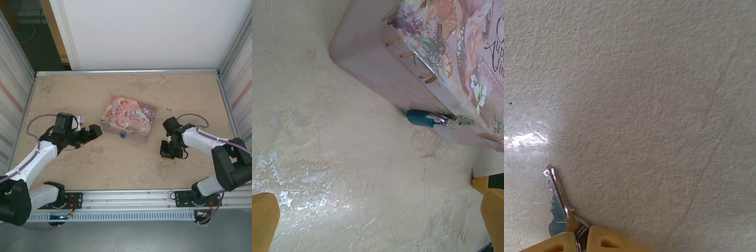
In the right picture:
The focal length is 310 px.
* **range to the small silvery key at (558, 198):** 85 mm.
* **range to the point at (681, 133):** 73 mm.
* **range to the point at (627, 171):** 79 mm.
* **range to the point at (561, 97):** 71 mm.
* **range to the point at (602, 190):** 83 mm.
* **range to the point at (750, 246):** 87 mm.
